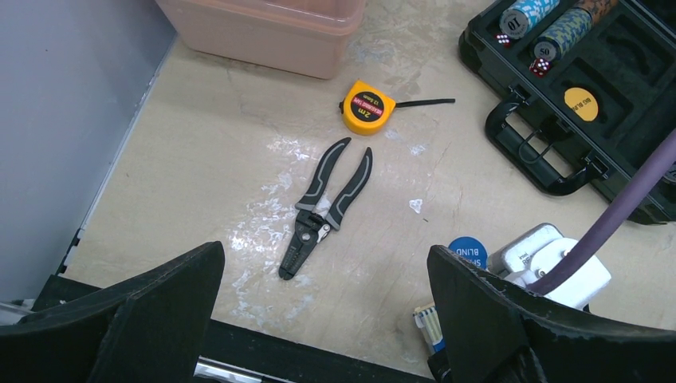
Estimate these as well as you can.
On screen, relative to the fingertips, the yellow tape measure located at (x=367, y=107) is higher.
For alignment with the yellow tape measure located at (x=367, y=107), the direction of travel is right.
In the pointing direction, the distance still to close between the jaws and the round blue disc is 14.0 cm.
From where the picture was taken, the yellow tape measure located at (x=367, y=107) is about 40.9 cm away.
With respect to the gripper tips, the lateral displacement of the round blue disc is 15.1 cm right.
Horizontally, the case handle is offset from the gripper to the right.
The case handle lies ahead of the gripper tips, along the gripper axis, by 20.1 cm.
